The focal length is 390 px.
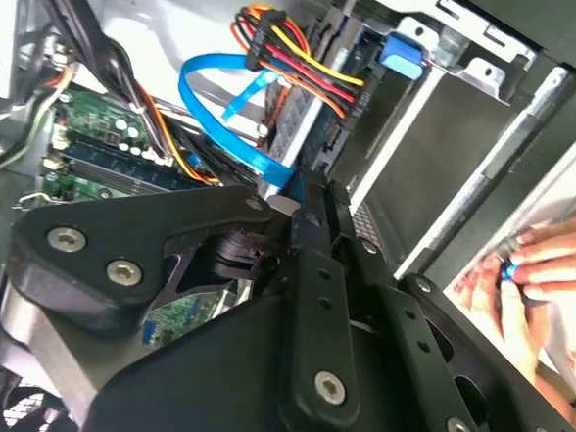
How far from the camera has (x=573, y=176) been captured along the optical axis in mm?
379

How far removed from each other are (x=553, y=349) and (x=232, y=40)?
0.658m

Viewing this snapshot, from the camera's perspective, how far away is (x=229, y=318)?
0.077m

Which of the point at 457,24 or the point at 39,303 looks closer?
the point at 39,303

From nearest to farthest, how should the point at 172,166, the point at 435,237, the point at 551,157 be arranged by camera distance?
1. the point at 551,157
2. the point at 435,237
3. the point at 172,166

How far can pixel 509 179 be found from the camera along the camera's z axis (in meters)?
0.170

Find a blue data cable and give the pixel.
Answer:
[212,62]

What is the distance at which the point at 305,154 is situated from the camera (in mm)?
186

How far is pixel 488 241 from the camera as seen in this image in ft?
0.618

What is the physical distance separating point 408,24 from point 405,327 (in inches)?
4.61

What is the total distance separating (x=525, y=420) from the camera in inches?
3.10

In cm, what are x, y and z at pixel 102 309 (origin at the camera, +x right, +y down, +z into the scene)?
(-3.1, 1.5, 6.4)

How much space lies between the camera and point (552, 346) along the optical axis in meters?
0.606

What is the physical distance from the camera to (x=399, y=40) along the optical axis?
0.155 metres

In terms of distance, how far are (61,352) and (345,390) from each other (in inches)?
1.86

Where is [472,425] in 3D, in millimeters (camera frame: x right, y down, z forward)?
(33, 37, 67)

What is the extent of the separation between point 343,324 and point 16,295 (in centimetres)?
5.9

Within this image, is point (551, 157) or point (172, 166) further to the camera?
point (172, 166)
